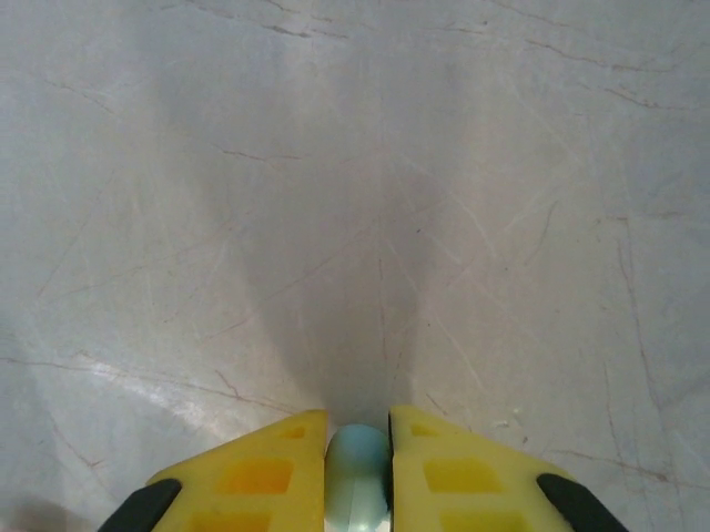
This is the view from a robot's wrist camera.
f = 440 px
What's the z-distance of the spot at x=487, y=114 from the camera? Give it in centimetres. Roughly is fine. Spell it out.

nine centimetres

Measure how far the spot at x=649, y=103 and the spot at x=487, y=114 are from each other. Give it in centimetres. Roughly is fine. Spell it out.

three centimetres

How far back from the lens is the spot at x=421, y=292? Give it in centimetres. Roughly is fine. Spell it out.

nine centimetres

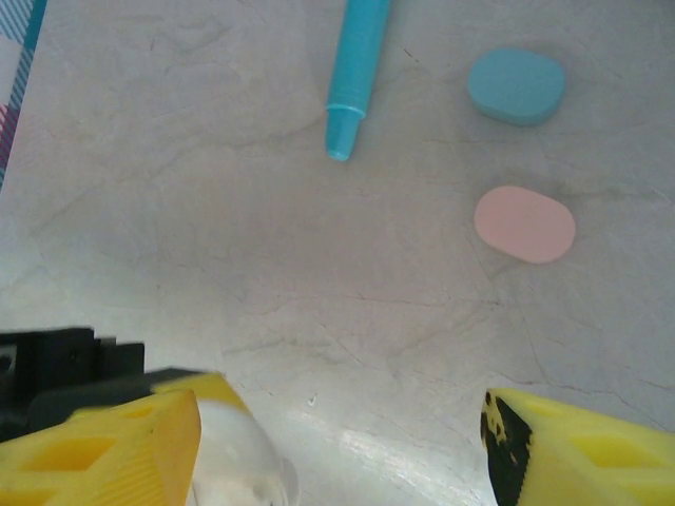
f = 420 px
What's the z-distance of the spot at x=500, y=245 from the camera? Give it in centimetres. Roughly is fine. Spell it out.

twenty-six centimetres

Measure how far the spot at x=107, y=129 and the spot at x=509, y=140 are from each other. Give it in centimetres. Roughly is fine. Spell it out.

forty-two centimetres

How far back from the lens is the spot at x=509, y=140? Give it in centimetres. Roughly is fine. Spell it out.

twenty-eight centimetres

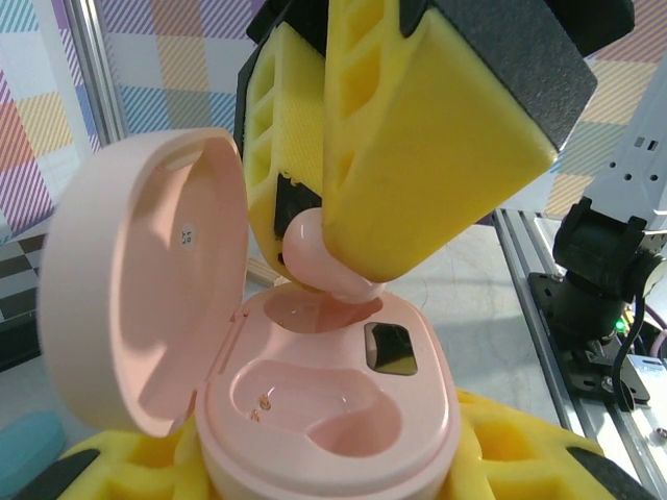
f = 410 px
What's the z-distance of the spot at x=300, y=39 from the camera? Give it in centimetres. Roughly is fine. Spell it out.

ten centimetres

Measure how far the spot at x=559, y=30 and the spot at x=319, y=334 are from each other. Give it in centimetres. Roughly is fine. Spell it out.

seven centimetres

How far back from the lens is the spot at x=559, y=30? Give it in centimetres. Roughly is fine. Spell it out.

seven centimetres

